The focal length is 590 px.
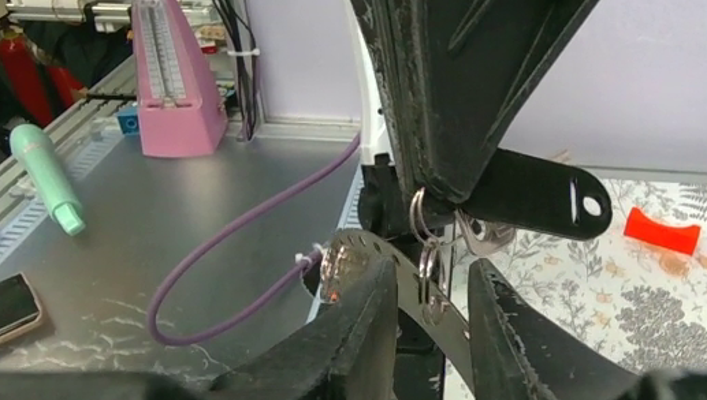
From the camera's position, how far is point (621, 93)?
2.470ft

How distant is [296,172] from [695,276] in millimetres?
479

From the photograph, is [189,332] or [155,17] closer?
[189,332]

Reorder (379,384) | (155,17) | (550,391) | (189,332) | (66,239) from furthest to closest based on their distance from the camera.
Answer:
(155,17), (66,239), (189,332), (379,384), (550,391)

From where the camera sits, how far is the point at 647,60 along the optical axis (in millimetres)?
719

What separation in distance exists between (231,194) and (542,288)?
0.382 meters

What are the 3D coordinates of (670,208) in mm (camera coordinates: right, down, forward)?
(377, 10, 658)

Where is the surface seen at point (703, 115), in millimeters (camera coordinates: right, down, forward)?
(475, -116, 744)

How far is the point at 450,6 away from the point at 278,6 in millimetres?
673

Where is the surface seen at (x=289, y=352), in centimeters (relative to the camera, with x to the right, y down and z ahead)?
(-0.9, 2.3, 9.0)

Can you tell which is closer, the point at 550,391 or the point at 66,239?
the point at 550,391

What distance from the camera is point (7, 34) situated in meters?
2.396

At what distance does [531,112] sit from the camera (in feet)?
2.618

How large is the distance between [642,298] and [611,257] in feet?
0.200

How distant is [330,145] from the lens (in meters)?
0.814

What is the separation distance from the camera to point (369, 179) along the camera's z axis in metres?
0.518

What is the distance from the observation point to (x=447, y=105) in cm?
14.4

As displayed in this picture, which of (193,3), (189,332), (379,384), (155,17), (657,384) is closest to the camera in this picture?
(657,384)

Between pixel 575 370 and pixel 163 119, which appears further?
pixel 163 119

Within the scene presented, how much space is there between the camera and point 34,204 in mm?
748

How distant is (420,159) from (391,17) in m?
0.037

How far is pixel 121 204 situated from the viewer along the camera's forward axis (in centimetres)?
73.7

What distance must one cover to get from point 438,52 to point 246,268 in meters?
0.511
